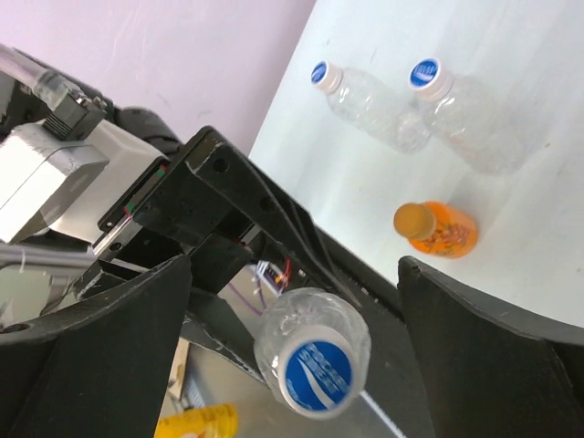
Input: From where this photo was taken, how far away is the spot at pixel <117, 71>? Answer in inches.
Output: 26.9 inches.
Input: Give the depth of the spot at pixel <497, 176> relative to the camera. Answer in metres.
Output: 0.440 metres.
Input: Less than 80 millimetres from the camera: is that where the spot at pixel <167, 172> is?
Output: No.
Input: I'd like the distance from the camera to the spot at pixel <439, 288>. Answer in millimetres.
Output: 105 millimetres.
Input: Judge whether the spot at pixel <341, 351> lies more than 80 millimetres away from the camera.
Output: Yes.
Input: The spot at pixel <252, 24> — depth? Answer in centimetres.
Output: 78.1 centimetres.
